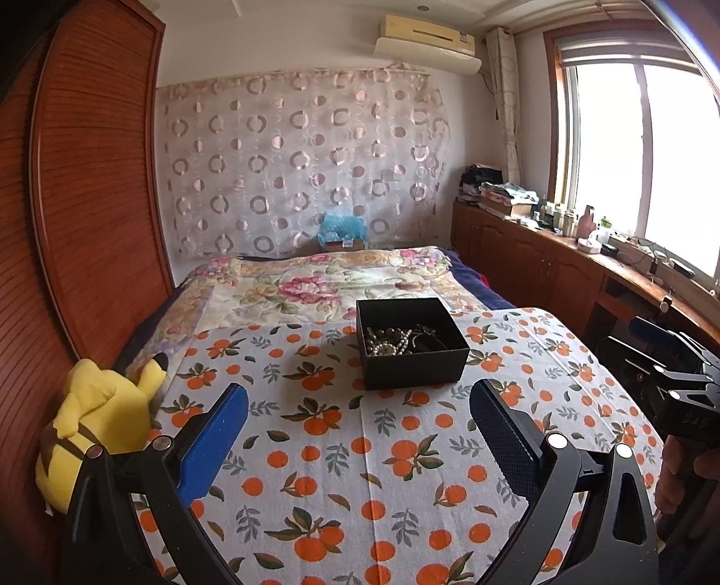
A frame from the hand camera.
the wooden counter at (x=563, y=270) distance to camera: 119.6 cm
nearer item, the black open box at (x=412, y=356) vs the floral quilt at (x=324, y=284): The black open box
larger camera distance the spot at pixel (x=315, y=297) or the orange-patterned cloth at (x=360, y=450): The spot at pixel (x=315, y=297)
